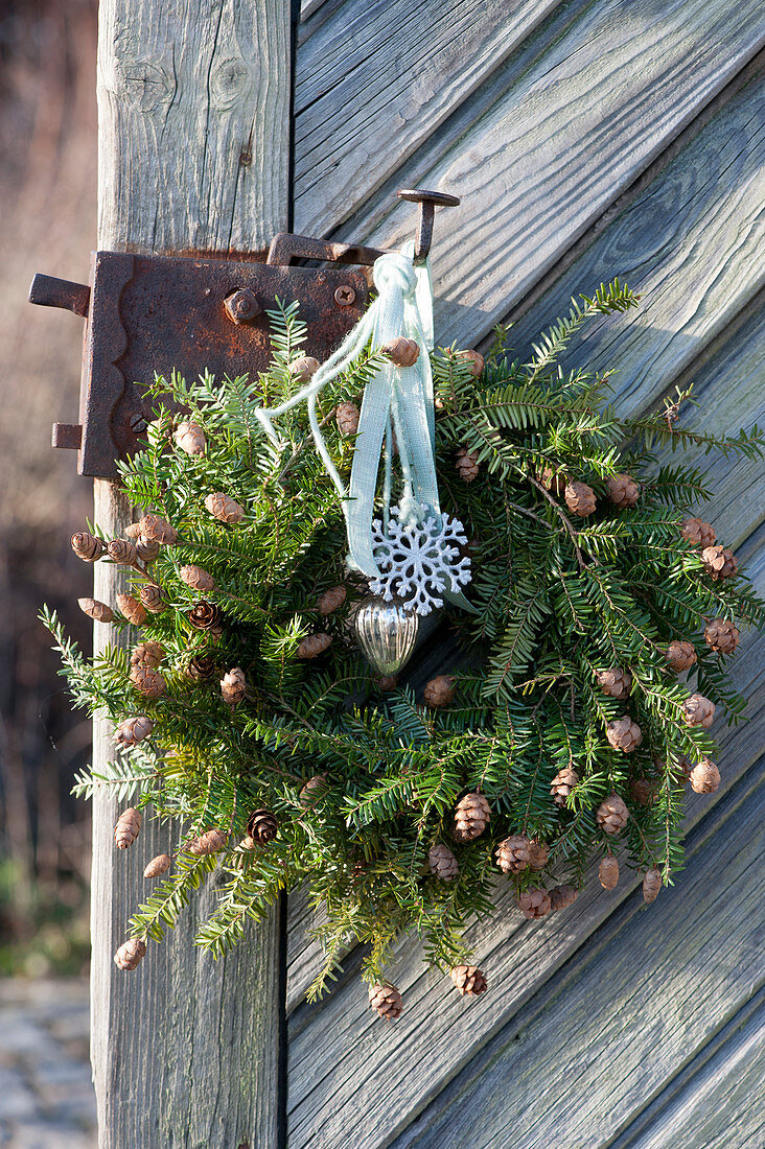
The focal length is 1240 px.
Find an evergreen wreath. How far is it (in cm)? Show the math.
Position in the image: (365, 740)
Opposite edges: (77, 780), (727, 550)
Span in the image = sqrt((727 - 77)^2 + (780 - 550)^2) = 689 px
Real span: about 34.5 cm
Depth = focal length * real span / span in the image = 1240 * 34.5 / 689 = 62.1 cm
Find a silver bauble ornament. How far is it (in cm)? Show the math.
Position in the image: (386, 633)
Opposite edges: (377, 598), (396, 674)
Span in the image = sqrt((396 - 377)^2 + (674 - 598)^2) = 78 px
Real span: about 3.8 cm
Depth = focal length * real span / span in the image = 1240 * 3.8 / 78 = 60.4 cm
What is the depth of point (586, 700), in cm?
62.2
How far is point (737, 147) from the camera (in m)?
0.730
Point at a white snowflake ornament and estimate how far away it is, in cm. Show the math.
Position in the image: (419, 560)
Opposite edges: (373, 550), (469, 570)
Span in the image = sqrt((469 - 373)^2 + (570 - 550)^2) = 98 px
Real span: about 4.8 cm
Depth = focal length * real span / span in the image = 1240 * 4.8 / 98 = 60.7 cm
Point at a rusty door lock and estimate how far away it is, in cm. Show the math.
Position in the image: (198, 322)
Opposite edges: (53, 425), (457, 202)
Span in the image = sqrt((457 - 53)^2 + (425 - 202)^2) = 461 px
Real span: about 24.7 cm
Depth = focal length * real span / span in the image = 1240 * 24.7 / 461 = 66.4 cm
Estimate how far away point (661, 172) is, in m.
0.729
